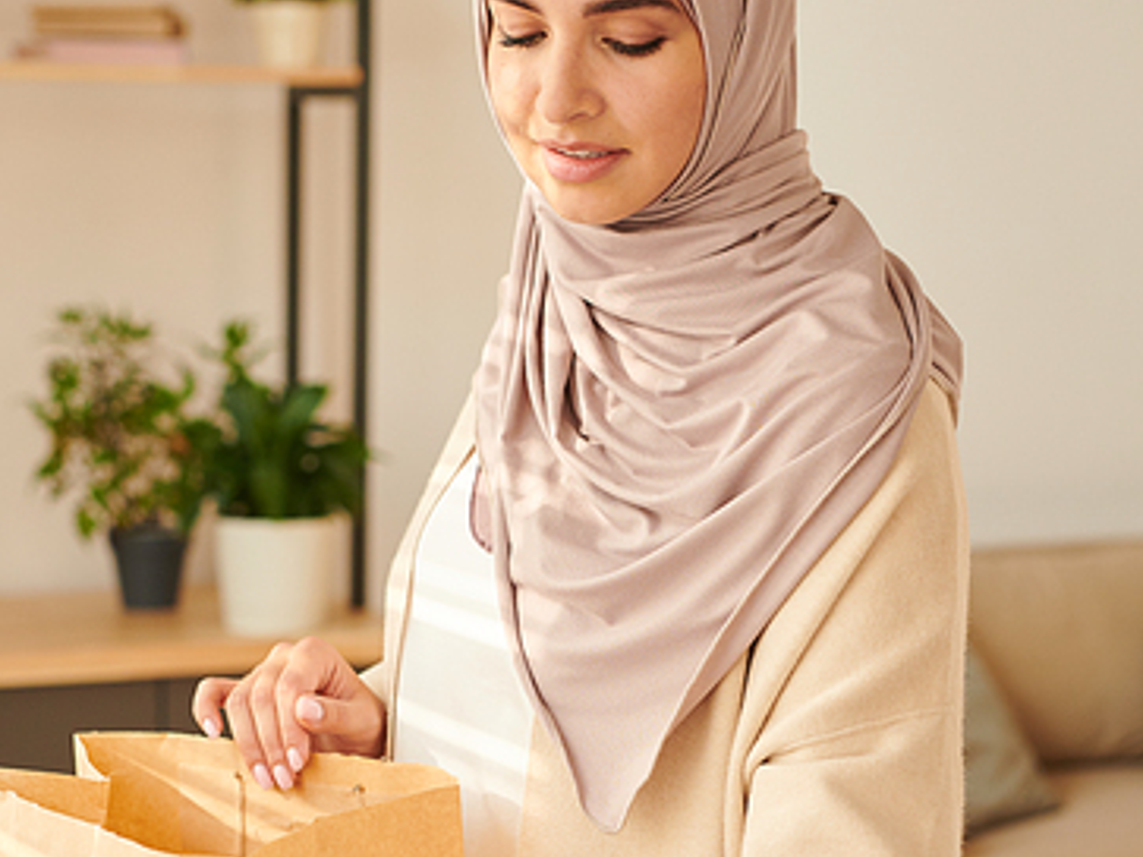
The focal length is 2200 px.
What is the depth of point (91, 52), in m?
3.45
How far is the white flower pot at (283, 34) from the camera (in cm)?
354.9
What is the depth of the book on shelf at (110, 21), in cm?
344.7
